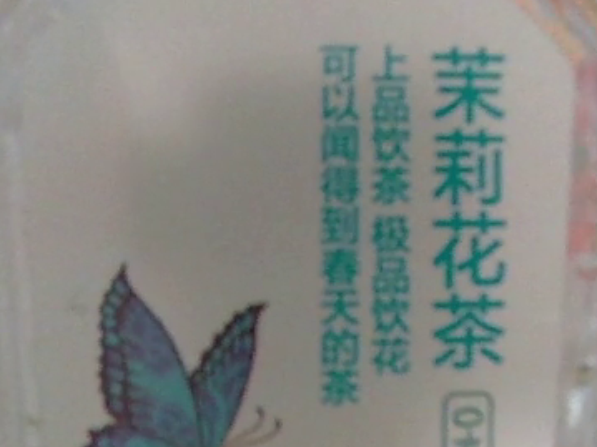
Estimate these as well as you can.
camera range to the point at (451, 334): 6.0 centimeters.
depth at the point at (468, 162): 6.1 centimeters.
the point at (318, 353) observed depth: 5.9 centimeters.
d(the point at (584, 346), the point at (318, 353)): 14.7 centimeters.
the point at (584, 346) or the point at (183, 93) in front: The point at (183, 93).
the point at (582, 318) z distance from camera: 18.3 centimeters.
